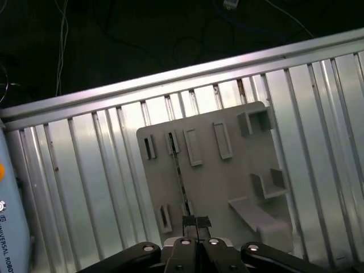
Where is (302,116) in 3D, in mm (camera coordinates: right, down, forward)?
(196, -36, 363)

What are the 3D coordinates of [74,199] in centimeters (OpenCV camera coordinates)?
(-17.1, 9.6, 35.6)

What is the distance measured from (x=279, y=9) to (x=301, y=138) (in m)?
1.141

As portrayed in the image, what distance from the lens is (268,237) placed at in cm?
21.4

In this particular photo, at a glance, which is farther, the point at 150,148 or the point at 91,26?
the point at 91,26

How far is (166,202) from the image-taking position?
13.78 inches

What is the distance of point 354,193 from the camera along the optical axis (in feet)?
1.186

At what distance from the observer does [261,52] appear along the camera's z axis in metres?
0.363

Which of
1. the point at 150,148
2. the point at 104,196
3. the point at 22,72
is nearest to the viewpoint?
the point at 150,148

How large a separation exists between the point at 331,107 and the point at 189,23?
1010 mm

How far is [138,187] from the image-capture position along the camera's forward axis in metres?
0.361

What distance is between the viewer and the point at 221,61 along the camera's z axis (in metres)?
0.362

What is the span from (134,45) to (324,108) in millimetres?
1046

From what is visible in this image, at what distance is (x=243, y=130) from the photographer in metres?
0.341

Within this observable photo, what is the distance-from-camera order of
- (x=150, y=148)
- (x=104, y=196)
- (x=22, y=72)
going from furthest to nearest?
(x=22, y=72) → (x=104, y=196) → (x=150, y=148)

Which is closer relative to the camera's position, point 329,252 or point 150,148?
point 150,148

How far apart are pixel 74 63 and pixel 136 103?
1014mm

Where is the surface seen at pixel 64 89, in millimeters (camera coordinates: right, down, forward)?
(-616, -261, 1173)

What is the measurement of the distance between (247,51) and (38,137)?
1.113 meters

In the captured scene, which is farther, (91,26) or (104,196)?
(91,26)

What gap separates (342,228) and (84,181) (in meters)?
0.423

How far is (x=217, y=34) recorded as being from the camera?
118.7cm

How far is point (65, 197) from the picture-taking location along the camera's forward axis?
356 mm
